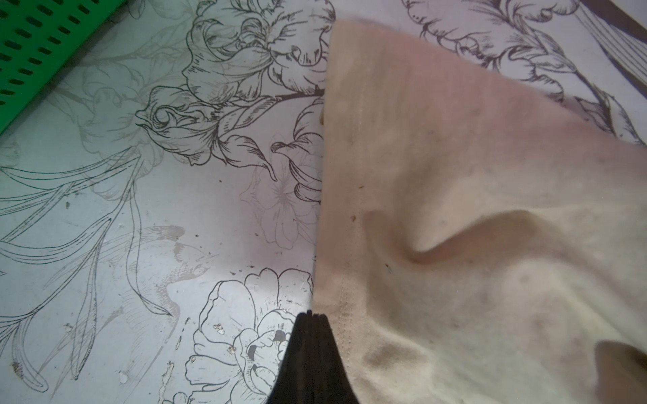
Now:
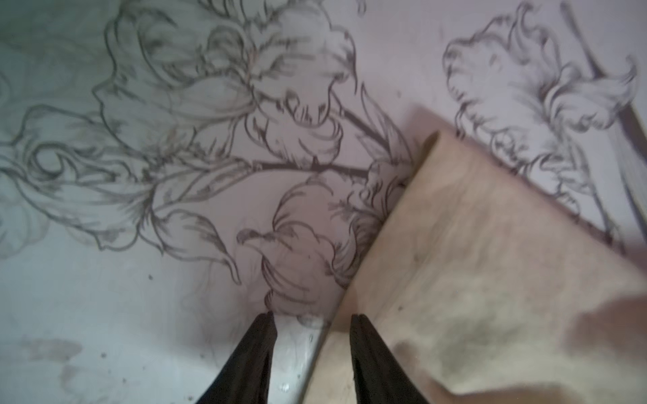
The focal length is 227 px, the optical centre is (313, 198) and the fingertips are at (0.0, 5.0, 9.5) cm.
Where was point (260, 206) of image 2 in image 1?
[284, 125]
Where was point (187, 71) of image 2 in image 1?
[231, 49]
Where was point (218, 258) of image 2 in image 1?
[260, 164]
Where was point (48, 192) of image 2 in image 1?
[163, 134]
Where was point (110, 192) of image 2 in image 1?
[194, 129]
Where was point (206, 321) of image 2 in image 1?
[257, 208]
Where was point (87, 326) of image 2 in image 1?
[187, 216]
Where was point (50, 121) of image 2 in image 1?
[162, 94]
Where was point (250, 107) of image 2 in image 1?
[269, 61]
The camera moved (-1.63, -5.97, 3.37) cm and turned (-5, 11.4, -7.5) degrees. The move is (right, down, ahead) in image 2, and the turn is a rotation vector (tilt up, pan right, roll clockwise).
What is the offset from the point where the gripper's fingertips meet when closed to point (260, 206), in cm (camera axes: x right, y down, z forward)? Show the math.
In image 1: (284, 125)
Lens distortion: small
Corrected for the turn = (284, 125) rotated by (5, -11.4, 7.5) degrees = (247, 92)
Shift in y = 92 - 206 = -114 px
Pixels from centre = 92 - 198 = -106 px
Depth = (focal length * move down - pixels from centre * move ahead) / shift = (227 * (-5.97) - (-106) * 3.37) / (-114) = (-1355.19 - (-357.22)) / (-114) = -997.97 / (-114) = 8.8 cm
Right of the camera = (x - centre x) * depth / focal length = (260 - 313) * 8.8 / 227 = -2.1 cm
Down from the camera = (y - centre y) * depth / focal length = (206 - 198) * 8.8 / 227 = 0.3 cm
Offset = (right, down, depth) - fingertips = (-2.1, 0.3, 8.8) - (0.0, 5.0, 9.5) = (-2.1, -4.7, -0.7) cm
Would closing now pinch that exact spot? no
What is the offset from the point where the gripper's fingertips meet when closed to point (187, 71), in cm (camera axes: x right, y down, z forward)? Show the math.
In image 1: (231, 49)
Lens distortion: small, but non-square pixels can throw off triangulation
Depth: about 8.5 cm
Right of the camera: about -4.7 cm
Down from the camera: about -4.5 cm
Offset = (right, down, depth) - fingertips = (-4.7, -4.5, 8.5) - (0.0, 5.0, 9.5) = (-4.7, -9.5, -1.0) cm
Would closing now pinch that exact spot? no
